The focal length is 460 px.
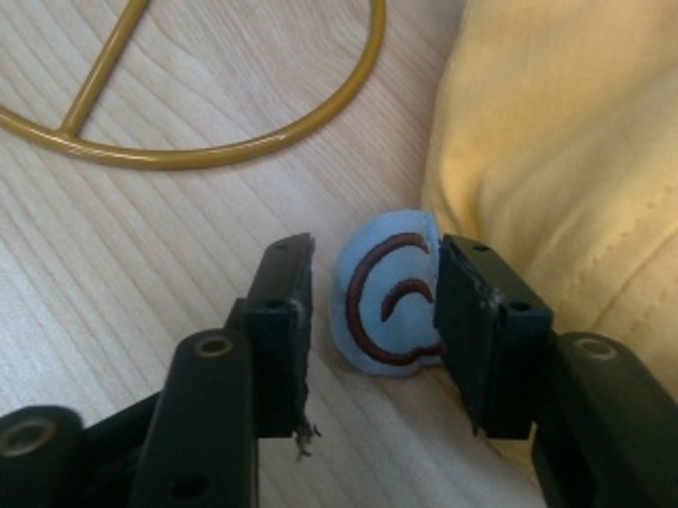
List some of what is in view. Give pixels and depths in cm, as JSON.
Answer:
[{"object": "small blue felt ear", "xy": [388, 303], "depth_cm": 12.0}]

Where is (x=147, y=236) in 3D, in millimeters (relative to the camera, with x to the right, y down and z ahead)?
(-54, -5, 128)

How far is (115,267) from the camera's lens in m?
0.124

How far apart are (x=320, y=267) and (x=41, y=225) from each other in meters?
0.078

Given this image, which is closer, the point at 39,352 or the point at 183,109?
the point at 39,352

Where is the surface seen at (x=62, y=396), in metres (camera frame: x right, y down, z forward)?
(-0.068, 0.035, 0.111)

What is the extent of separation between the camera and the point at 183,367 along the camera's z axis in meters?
0.064

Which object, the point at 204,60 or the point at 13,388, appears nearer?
the point at 13,388

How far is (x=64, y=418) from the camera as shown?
0.184ft

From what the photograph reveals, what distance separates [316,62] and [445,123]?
5.9 cm

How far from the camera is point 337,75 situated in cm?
16.3

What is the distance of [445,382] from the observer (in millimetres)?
137

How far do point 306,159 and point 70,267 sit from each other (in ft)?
0.247

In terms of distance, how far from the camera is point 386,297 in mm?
120

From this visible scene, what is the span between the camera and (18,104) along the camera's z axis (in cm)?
13.1

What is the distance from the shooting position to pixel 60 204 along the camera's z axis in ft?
0.411

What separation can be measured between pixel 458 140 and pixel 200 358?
0.087 m
